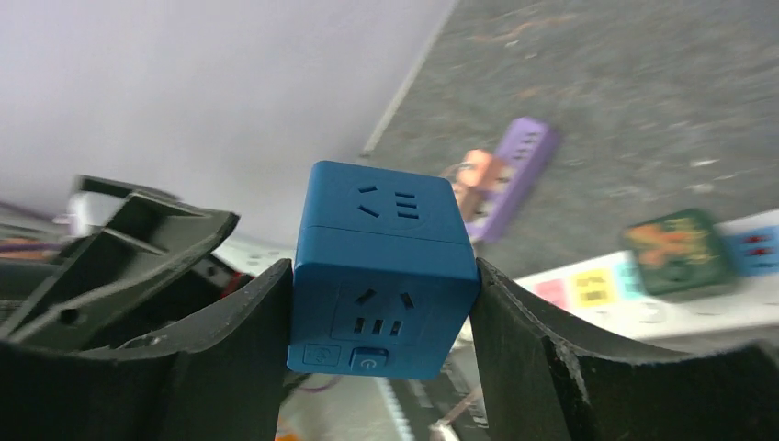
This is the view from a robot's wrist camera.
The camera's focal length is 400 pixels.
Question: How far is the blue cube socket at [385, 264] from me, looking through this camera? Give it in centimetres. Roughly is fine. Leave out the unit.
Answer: 12

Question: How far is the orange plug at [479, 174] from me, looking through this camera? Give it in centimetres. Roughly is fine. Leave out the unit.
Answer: 47

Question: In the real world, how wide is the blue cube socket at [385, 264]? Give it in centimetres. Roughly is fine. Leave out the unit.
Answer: 6

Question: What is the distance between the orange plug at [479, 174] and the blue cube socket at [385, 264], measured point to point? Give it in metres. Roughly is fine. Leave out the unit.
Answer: 0.37

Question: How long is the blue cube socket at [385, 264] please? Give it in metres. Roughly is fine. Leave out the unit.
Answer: 0.08

